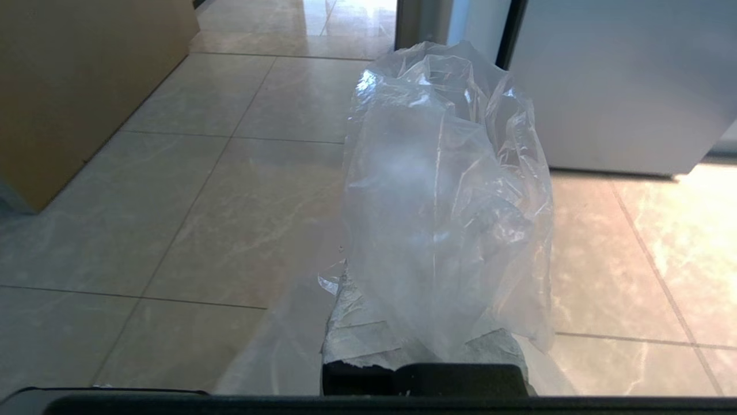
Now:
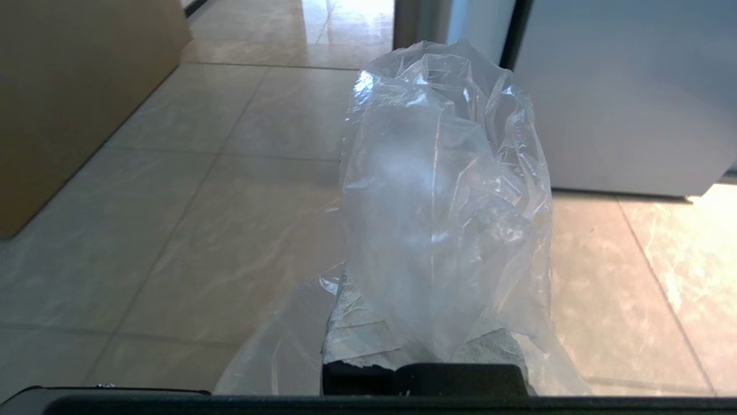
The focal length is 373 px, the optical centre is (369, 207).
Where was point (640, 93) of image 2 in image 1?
[629, 75]
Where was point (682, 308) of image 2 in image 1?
[668, 273]
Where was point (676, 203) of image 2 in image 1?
[663, 182]
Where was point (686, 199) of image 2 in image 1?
[673, 178]
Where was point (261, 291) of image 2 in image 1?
[277, 259]
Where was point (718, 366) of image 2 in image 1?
[699, 322]
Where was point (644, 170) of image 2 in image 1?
[634, 150]
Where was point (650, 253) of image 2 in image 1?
[640, 226]
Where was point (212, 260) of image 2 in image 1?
[230, 232]
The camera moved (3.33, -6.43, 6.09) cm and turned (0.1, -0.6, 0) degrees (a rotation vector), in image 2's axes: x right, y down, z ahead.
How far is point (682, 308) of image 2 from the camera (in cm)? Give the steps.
In image 1: (668, 273)
Lens distortion: small
Without the rotation = (668, 273) rotated by (-0.1, 0.6, 0) degrees = (675, 274)
Shift in y = 274 − 308 = -34 px
Pixels from centre = 274 − 207 = 67 px
Depth = (focal length × move down − pixels from centre × move ahead) / shift = (373 × (-6.43) − 67 × 6.09) / (-34) = (-2398.39 − 408.03) / (-34) = -2806.42 / (-34) = 82.5 cm
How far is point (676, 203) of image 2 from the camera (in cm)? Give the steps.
In image 1: (663, 182)
Lens distortion: small
Without the rotation = (663, 182) rotated by (-0.1, 0.6, 0) degrees = (669, 182)
Shift in y = 182 − 203 = -21 px
Pixels from centre = 182 − 207 = -25 px
Depth = (focal length × move down − pixels from centre × move ahead) / shift = (373 × (-6.43) − (-25) × 6.09) / (-21) = (-2398.39 − (-152.25)) / (-21) = -2246.14 / (-21) = 107.0 cm
